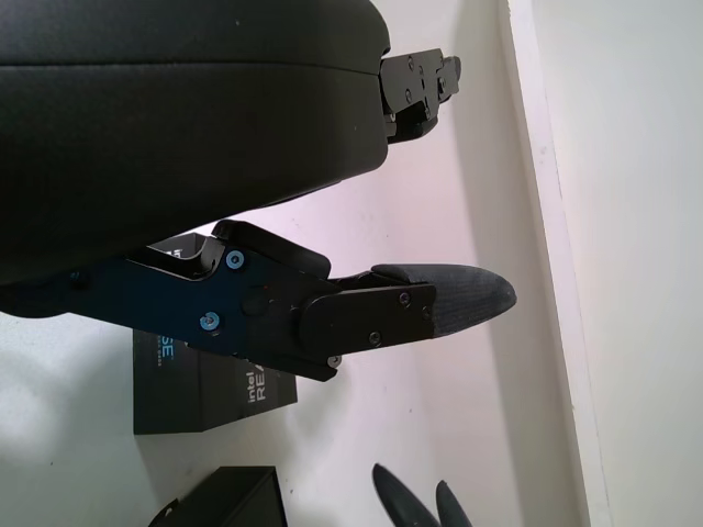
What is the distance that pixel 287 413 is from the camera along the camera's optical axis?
273mm

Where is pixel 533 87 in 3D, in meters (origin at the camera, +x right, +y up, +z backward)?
(0.178, 0.169, -0.417)

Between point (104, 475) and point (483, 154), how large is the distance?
43.5cm

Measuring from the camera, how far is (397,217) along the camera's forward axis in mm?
494

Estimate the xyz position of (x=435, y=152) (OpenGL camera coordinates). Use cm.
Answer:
(9.5, 12.0, -48.0)

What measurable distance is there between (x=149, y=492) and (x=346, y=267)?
0.242 m

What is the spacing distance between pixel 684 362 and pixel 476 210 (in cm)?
25.9

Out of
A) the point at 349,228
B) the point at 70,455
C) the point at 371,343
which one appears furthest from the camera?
the point at 349,228

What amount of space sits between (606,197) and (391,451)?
0.336 m

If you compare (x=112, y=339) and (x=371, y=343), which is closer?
(x=371, y=343)

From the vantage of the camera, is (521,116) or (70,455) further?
(521,116)

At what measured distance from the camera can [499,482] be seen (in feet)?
1.586

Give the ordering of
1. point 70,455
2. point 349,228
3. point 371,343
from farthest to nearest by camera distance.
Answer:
point 349,228 > point 70,455 > point 371,343

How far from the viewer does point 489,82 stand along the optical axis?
458 millimetres

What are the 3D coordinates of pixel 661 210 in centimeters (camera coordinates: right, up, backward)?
(31.3, 5.0, -42.9)

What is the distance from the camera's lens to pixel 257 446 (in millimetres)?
241

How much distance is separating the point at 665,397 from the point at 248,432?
0.431 meters

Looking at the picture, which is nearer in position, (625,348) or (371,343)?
(371,343)

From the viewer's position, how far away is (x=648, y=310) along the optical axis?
0.437 metres

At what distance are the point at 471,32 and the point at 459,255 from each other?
0.788ft

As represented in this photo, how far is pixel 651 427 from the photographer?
17.41 inches

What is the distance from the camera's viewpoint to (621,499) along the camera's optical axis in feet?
1.487

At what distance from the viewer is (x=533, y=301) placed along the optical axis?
0.464 metres
